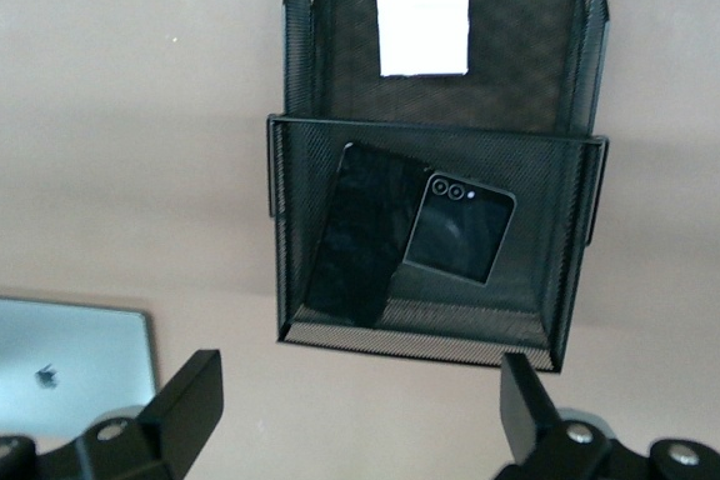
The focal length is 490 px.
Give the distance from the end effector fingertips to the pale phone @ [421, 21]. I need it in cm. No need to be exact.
31 centimetres
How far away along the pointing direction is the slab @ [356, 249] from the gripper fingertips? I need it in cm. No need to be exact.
25 centimetres
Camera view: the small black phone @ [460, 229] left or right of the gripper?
right
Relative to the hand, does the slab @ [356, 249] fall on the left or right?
left
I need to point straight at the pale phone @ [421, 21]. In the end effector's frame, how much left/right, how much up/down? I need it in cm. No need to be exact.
right: 3 centimetres / up: 17 centimetres
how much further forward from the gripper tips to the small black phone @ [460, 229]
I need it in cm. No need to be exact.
23 centimetres
